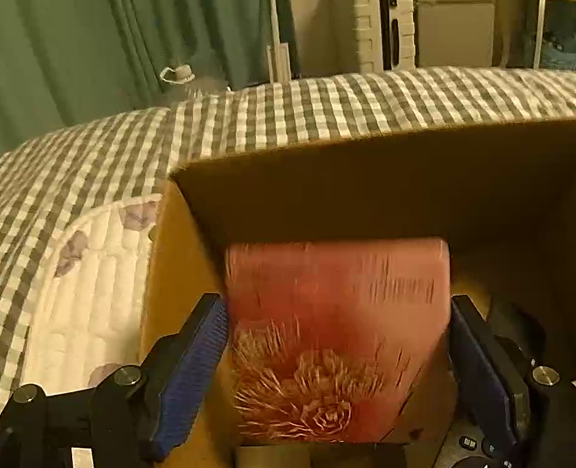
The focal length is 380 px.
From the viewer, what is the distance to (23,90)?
38.30 inches

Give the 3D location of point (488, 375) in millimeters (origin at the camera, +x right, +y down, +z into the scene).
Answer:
(46, 35, 77)

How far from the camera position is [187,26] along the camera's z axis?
1.761 metres

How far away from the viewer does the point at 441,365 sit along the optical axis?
0.103m

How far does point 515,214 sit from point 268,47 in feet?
6.121

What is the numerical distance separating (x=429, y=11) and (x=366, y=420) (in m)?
1.708

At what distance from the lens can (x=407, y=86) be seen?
35.9 cm

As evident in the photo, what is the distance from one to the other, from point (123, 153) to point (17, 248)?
147 millimetres

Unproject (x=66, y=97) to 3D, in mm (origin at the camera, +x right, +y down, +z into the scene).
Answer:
(-890, -506, 1242)

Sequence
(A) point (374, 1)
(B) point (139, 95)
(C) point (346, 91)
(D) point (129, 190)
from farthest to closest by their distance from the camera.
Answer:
(B) point (139, 95), (A) point (374, 1), (C) point (346, 91), (D) point (129, 190)

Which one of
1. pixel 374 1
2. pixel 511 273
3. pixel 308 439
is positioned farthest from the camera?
pixel 374 1

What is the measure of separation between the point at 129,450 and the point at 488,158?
0.577 ft

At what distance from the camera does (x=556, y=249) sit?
0.202m

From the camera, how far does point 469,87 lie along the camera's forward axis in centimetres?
34.4

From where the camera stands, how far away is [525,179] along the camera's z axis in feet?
0.562

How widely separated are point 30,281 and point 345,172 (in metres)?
0.238

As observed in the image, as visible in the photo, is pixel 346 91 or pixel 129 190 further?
pixel 346 91

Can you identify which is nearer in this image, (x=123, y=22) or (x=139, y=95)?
(x=123, y=22)

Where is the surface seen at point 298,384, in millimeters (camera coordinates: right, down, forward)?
(2, 46, 110)

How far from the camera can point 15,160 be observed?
1.230 feet

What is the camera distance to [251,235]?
0.627 feet

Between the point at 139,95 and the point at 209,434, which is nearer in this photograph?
the point at 209,434

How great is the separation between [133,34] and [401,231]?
205.3 centimetres
